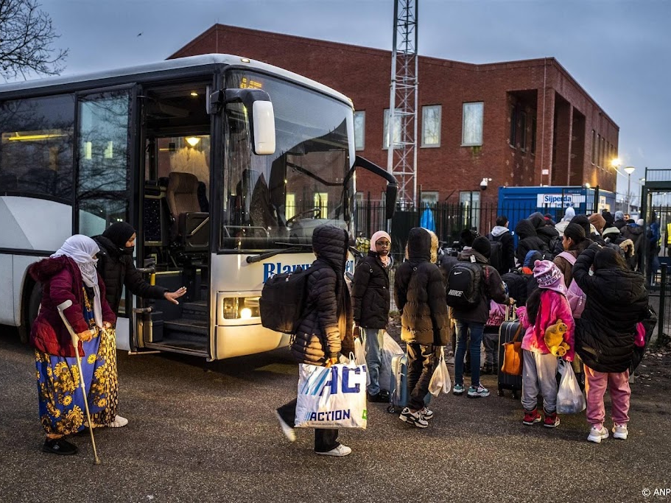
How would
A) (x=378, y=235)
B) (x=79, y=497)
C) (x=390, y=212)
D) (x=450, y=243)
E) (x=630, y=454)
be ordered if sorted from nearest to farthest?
1. (x=79, y=497)
2. (x=630, y=454)
3. (x=378, y=235)
4. (x=390, y=212)
5. (x=450, y=243)

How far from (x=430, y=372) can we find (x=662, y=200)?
10216 mm

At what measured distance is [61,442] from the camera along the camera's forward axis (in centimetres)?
518

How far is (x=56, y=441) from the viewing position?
519 centimetres

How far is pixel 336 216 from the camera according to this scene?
8.00 metres

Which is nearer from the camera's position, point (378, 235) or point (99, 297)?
point (99, 297)

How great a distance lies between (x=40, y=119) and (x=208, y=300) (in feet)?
11.5

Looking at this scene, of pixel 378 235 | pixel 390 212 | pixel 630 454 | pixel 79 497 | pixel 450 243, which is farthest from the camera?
pixel 450 243

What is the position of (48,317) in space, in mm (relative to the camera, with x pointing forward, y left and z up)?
(5056, 2150, -496)

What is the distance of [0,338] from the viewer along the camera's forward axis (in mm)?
9828

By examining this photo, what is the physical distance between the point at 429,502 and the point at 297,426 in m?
1.11

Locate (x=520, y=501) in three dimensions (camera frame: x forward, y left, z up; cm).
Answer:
(444, -121, -164)

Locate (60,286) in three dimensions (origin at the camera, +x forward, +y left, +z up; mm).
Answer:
(4947, 2012, -259)

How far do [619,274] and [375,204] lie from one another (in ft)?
52.6

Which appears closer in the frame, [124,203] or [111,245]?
[111,245]

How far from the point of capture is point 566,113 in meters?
31.9

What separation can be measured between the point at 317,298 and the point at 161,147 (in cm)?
477

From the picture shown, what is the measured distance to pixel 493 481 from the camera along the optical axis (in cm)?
477

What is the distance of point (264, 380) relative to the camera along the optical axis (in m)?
7.59

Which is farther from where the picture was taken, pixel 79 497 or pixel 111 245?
pixel 111 245

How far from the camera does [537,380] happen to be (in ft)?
19.9

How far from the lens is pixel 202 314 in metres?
7.54

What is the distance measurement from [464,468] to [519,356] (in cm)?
167
